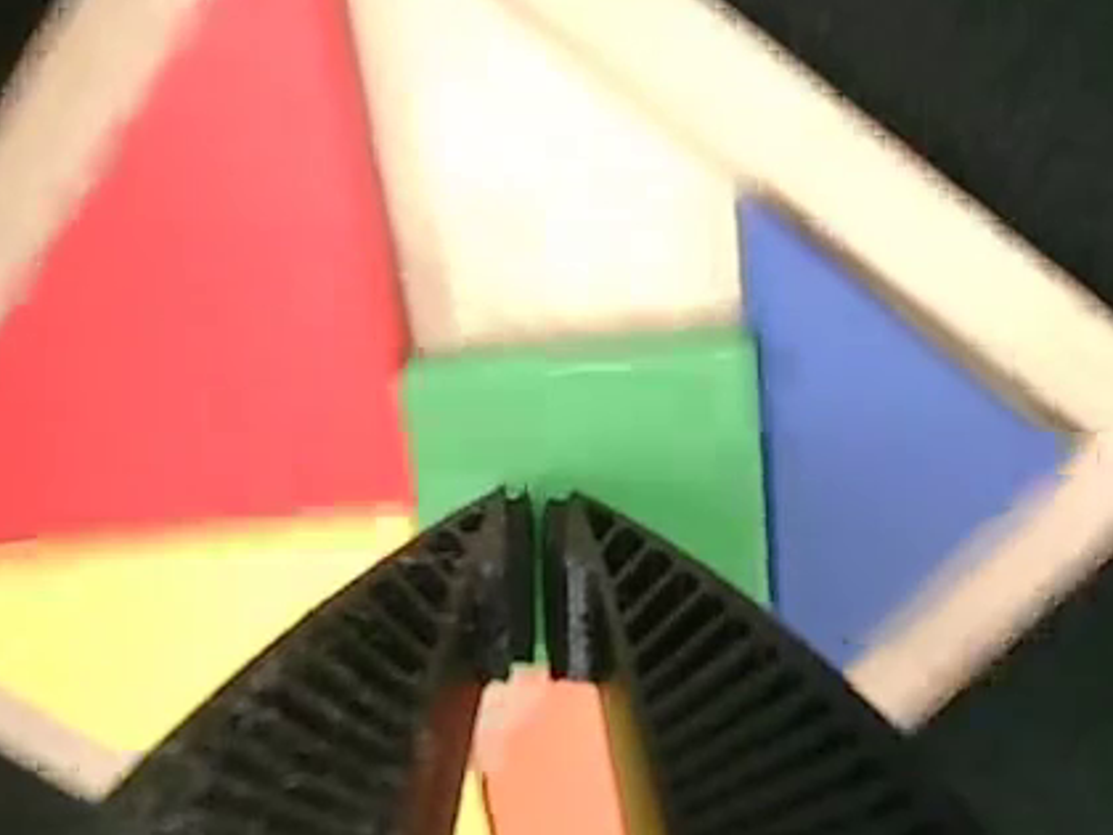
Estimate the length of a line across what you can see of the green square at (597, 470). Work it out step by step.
True size ≈ 3.7 cm
Opposite edges: (416, 481), (760, 462)
Apparent size = √((760 − 416)² + (481 − 462)²) = 345 px
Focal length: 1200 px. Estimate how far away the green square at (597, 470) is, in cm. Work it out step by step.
Depth = focal length × true size / apparent size = 1200 × 3.7 / 345 = 12.9 cm
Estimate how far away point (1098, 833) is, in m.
0.16
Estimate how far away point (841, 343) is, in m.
0.13
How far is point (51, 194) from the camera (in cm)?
12.3
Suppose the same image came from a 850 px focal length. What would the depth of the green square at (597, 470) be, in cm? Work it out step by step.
Depth = focal length × true size / apparent size = 850 × 3.7 / 345 = 9.1 cm
